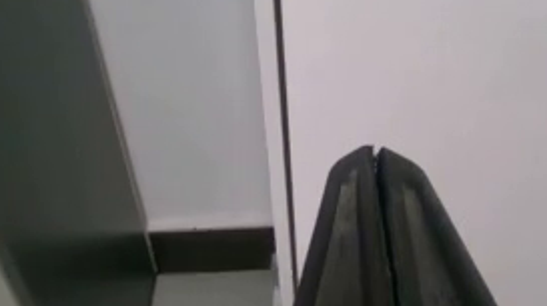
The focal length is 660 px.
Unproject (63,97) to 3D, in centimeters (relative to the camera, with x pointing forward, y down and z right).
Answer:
(54.0, -4.3, -16.4)

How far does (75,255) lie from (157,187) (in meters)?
0.206

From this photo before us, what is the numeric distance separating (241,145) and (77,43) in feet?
0.659

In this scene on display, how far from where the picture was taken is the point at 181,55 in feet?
2.125

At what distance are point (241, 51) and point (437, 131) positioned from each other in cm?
31.0

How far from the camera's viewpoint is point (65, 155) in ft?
1.769

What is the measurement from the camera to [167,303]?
2.564 ft

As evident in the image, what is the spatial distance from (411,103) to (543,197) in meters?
0.113

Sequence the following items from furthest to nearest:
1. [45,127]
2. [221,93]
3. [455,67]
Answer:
[221,93]
[45,127]
[455,67]

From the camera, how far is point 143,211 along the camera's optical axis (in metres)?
0.762

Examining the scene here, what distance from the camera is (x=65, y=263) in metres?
0.528

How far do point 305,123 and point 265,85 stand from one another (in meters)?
0.033

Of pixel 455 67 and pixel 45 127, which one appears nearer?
pixel 455 67

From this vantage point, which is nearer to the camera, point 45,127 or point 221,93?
point 45,127

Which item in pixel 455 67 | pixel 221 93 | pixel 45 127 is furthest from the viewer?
pixel 221 93

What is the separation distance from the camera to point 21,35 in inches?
18.48

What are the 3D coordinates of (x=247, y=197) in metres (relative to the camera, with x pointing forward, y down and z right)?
(0.750, 0.050, -0.029)

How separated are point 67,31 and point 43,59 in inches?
2.30

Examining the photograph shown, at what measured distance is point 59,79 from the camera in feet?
1.762

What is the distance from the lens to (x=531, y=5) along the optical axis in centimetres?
32.3

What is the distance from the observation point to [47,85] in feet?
1.670

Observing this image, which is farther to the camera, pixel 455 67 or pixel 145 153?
pixel 145 153

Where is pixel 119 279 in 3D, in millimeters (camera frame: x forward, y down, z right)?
(666, 126, -152)
